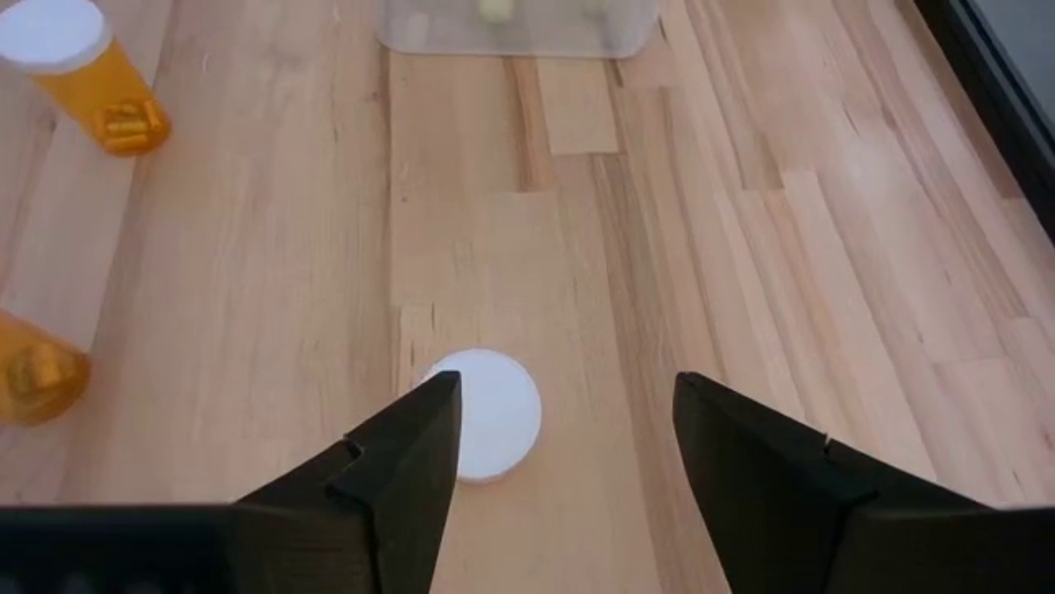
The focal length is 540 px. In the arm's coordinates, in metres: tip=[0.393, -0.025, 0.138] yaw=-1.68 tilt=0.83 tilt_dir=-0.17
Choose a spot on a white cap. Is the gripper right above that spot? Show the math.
White cap: at (500, 393)
Where the gripper would land: (525, 489)
Error right in the image ≈ -0.014 m
Error up in the image ≈ 0.023 m
Image right, in the arm's axes = (cos(yaw), sin(yaw)) = (cos(-1.68), sin(-1.68)) = (-0.109, -0.994)
Image up, in the arm's axes = (-sin(yaw), cos(yaw)) = (0.994, -0.109)
Move = error right × image right + error up × image up = -0.014 × (-0.109, -0.994) + 0.023 × (0.994, -0.109) = (0.024, 0.011) m
Target = tip + move = (0.393, -0.025) + (0.024, 0.011) = (0.417, -0.014) m
Length of the move = √(0.024² + 0.011²) = 0.026 m
Lined up (within 0.02 m)? 0.026 ≥ 0.02, so no
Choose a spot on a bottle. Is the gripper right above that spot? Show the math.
Bottle: at (60, 47)
Where the gripper would land: (525, 489)
Error right in the image ≈ -0.213 m
Error up in the image ≈ 0.176 m
Image right, in the arm's axes = (cos(yaw), sin(yaw)) = (cos(-1.68), sin(-1.68)) = (-0.109, -0.994)
Image up, in the arm's axes = (-sin(yaw), cos(yaw)) = (0.994, -0.109)
Move = error right × image right + error up × image up = -0.213 × (-0.109, -0.994) + 0.176 × (0.994, -0.109) = (0.198, 0.193) m
Target = tip + move = (0.393, -0.025) + (0.198, 0.193) = (0.591, 0.168) m
Length of the move = √(0.198² + 0.193²) = 0.277 m
Lined up (within 0.02 m)? 0.277 ≥ 0.02, so no
